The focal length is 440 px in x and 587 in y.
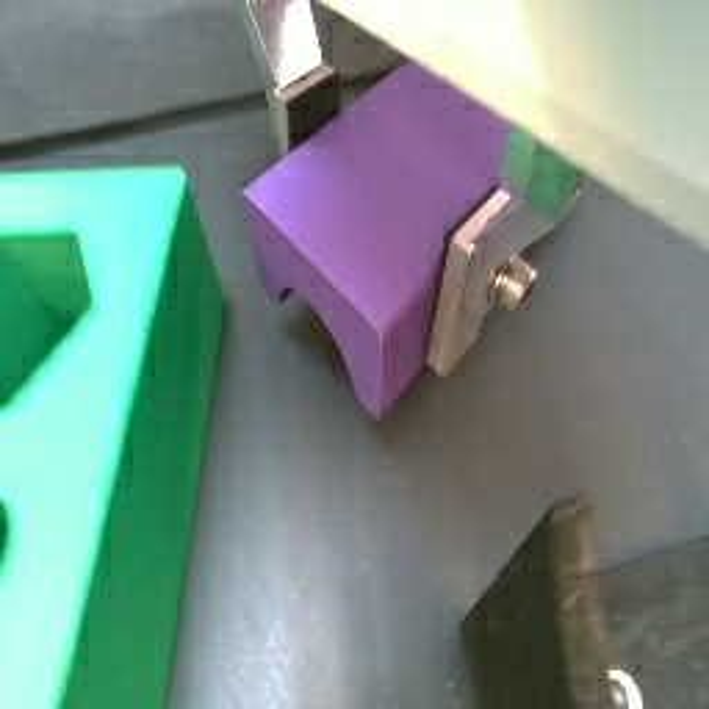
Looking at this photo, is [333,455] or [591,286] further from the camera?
[591,286]

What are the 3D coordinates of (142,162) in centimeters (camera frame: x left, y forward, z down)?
(10.6, 22.4, -7.6)

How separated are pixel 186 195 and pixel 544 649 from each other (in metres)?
0.134

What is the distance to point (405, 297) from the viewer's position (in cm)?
11.7

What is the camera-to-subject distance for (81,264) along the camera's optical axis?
14.1 cm

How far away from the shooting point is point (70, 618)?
0.084m

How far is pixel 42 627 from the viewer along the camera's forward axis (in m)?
0.083

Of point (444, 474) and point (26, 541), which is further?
point (444, 474)

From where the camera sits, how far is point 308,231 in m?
0.128

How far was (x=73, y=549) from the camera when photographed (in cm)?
8.9

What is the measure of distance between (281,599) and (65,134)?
0.214 meters

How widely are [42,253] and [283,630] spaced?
11.7 centimetres

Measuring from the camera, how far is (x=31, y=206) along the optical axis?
0.446 ft

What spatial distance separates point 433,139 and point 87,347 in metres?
0.114

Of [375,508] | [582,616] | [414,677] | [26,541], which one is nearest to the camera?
[582,616]

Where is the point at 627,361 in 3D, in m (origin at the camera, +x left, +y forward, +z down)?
(-0.106, 0.162, 0.001)

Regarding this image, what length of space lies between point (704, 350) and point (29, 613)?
0.711 ft

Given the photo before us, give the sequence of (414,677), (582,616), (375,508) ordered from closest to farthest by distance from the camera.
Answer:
(582,616) < (414,677) < (375,508)

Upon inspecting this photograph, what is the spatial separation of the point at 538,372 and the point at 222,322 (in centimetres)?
12.4

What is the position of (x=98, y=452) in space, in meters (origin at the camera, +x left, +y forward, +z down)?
(0.057, 0.099, 0.016)

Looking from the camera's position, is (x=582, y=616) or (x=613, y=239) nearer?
(x=582, y=616)

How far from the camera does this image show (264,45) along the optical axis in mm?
137

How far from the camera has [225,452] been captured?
6.01 inches
